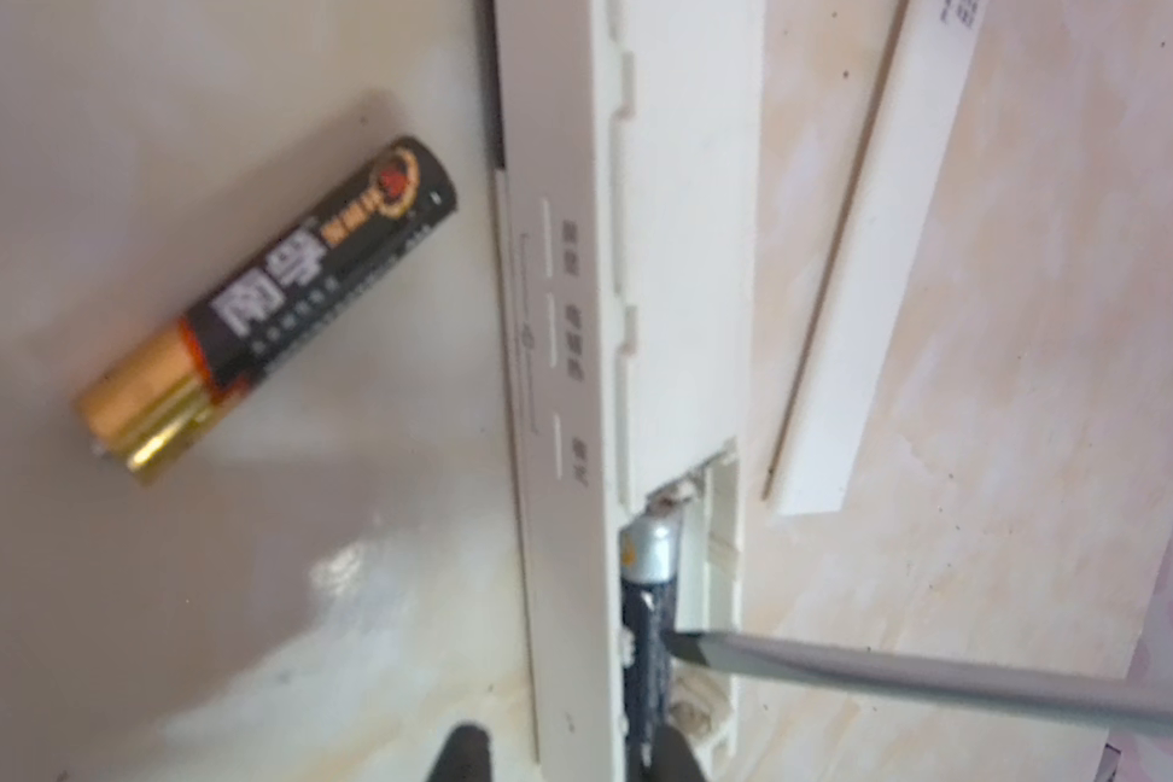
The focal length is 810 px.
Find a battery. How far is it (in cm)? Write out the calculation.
Pixel: (185, 379)
Endpoints: (100, 451), (435, 158)
Span in the image = √((435 - 100)² + (451 - 158)²) = 445 px
Real span ≈ 4.3 cm
Depth = focal length · real span / span in the image = 810 · 4.3 / 445 = 7.8 cm
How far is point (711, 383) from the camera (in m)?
0.114
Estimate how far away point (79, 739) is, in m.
0.087
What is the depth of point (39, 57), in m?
0.072
